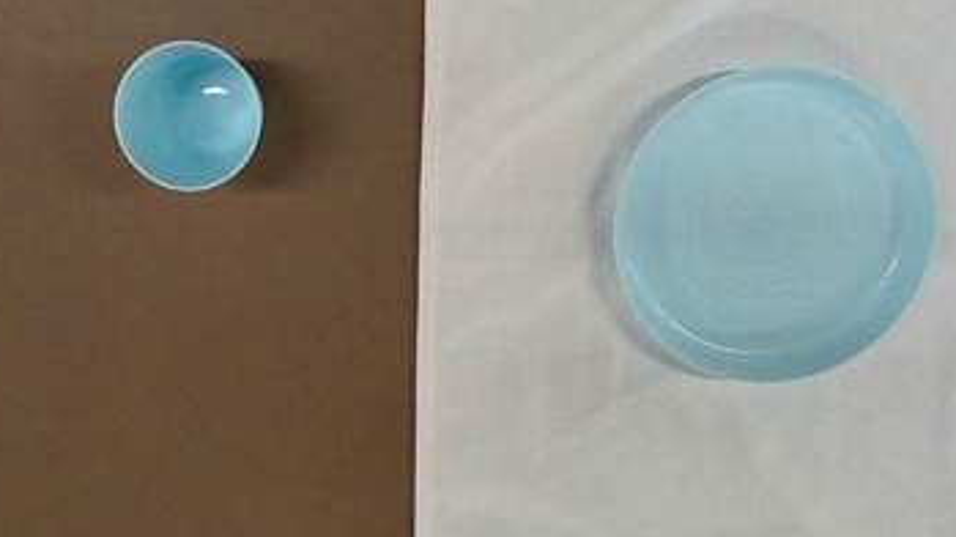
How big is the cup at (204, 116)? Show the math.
Real size ≈ 8.7 cm
Edge pixels: (113, 116), (264, 116)
Size in pixels = 264 - 113 = 151 px
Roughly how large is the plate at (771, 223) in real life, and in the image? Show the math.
Real size ≈ 18.8 cm
Edge pixels: (612, 224), (935, 224)
Size in pixels = 935 - 612 = 323 px
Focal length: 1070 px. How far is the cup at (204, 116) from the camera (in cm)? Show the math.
Depth = focal length * real size / size in pixels = 1070 * 8.7 / 151 = 61.6 cm
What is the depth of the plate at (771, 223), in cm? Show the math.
Depth = focal length * real size / size in pixels = 1070 * 18.8 / 323 = 62.3 cm
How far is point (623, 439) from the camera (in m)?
0.649
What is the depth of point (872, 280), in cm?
62.1
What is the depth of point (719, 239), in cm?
61.9
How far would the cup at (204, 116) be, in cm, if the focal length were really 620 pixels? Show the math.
Depth = focal length * real size / size in pixels = 620 * 8.7 / 151 = 35.7 cm
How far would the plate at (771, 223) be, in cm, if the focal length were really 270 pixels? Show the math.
Depth = focal length * real size / size in pixels = 270 * 18.8 / 323 = 15.7 cm
